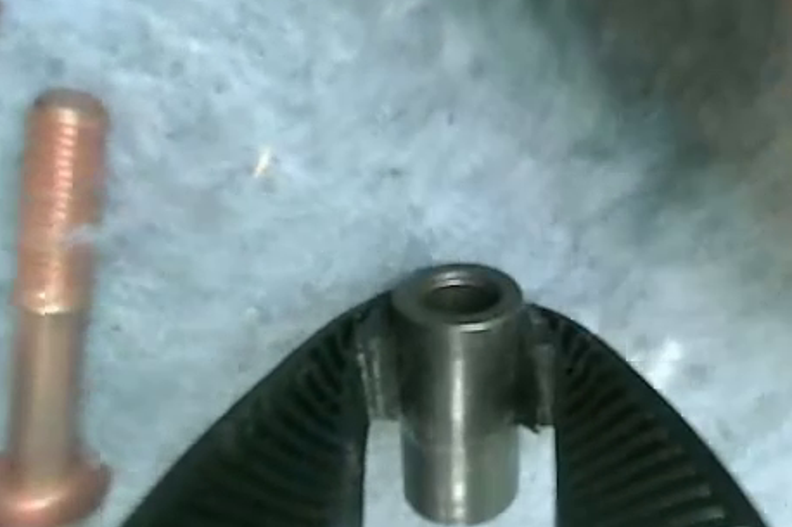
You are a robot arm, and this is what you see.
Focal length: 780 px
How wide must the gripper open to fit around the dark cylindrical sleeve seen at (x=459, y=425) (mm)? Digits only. 16
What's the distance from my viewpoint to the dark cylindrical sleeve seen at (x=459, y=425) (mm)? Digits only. 104
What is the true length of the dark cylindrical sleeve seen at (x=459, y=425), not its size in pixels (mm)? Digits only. 35
